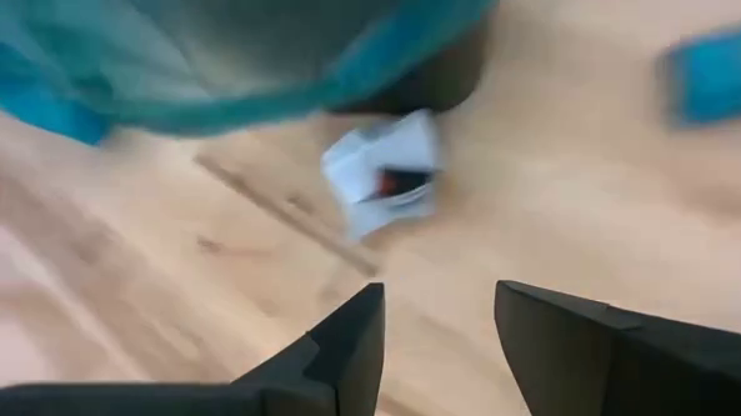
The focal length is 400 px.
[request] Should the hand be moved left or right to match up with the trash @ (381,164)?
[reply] left
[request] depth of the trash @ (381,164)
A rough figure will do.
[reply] approximately 28 centimeters
